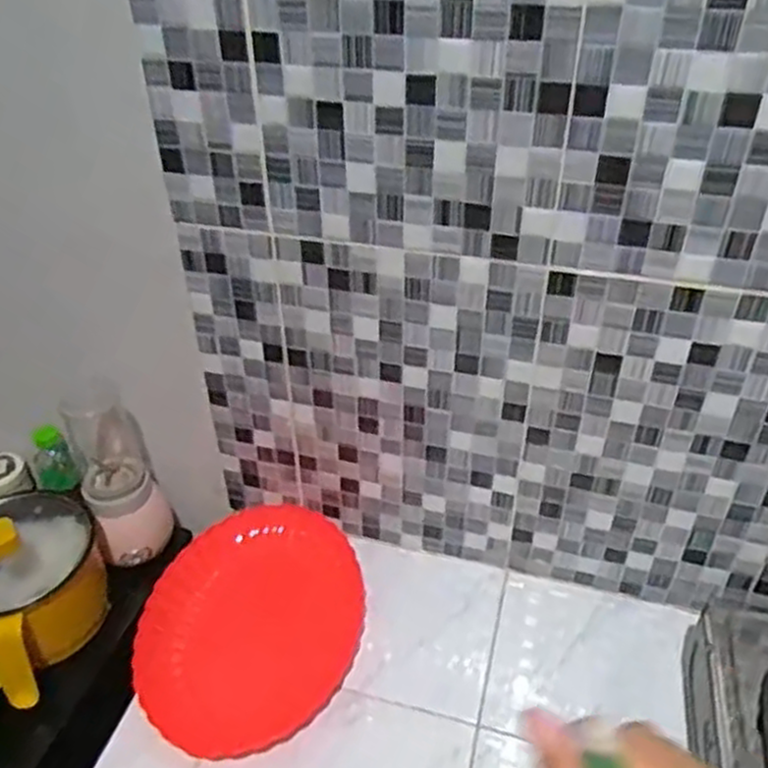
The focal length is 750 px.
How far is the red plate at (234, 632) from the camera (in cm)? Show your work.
Opposite edges: (248, 507), (248, 756)
True size ≈ 26.8 cm
Size in the image = 756 − 507 = 249 px
Distance from the camera = focal length × true size / size in the image = 750 × 26.8 / 249 = 80.7 cm
